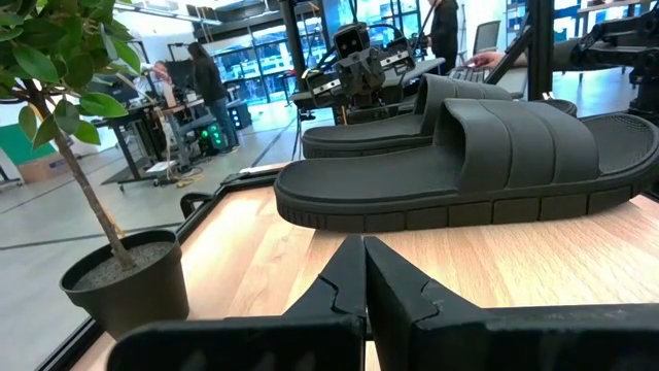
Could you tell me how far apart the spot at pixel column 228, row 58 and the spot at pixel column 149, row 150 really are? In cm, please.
194.3
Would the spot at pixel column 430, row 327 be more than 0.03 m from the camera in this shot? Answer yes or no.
Yes
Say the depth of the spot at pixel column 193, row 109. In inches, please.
187.4
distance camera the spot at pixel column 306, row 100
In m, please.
1.210
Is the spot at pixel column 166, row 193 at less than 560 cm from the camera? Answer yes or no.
Yes
